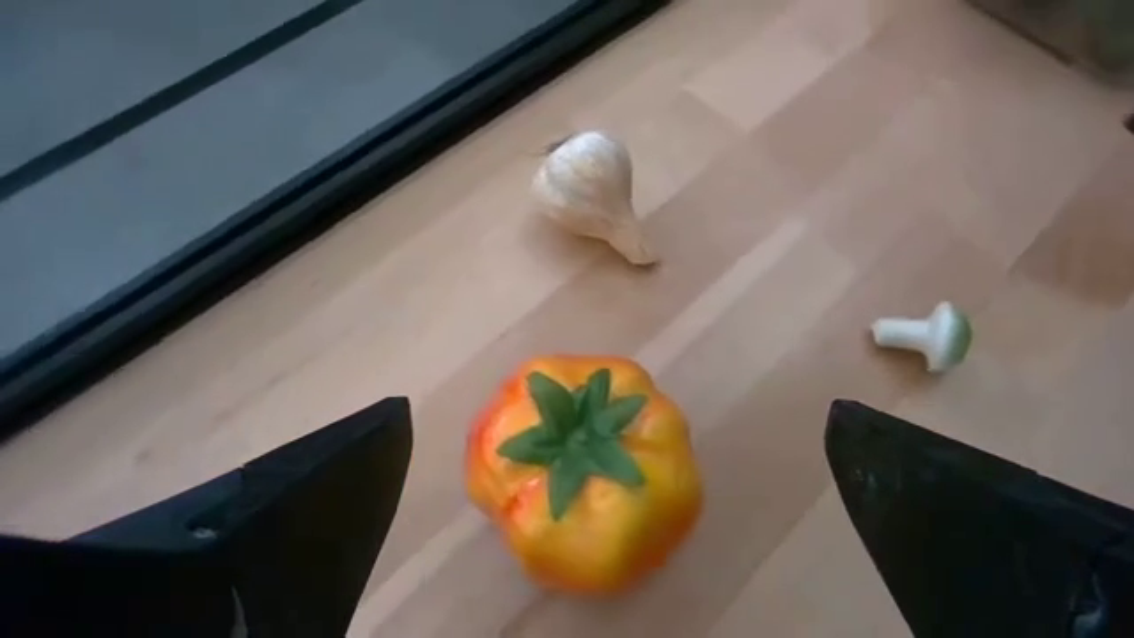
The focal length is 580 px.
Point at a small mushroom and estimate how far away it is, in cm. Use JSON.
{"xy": [925, 332], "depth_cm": 24.0}
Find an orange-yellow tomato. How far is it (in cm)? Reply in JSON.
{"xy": [583, 468], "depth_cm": 17.0}
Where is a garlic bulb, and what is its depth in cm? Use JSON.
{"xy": [594, 183], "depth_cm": 24.0}
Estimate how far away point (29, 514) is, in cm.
22.0
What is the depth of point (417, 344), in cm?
25.0
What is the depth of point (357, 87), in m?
1.32
